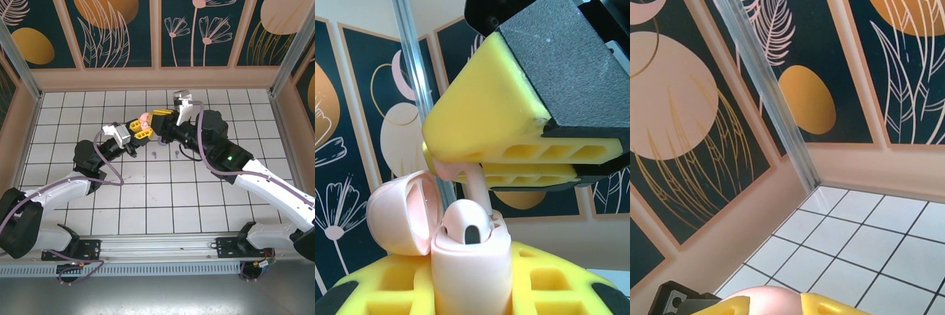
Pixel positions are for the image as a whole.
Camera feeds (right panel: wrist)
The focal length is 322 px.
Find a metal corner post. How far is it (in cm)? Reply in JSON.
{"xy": [769, 93], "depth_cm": 80.3}
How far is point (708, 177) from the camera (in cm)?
75.2
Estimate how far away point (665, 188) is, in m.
0.692
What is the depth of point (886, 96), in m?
0.607
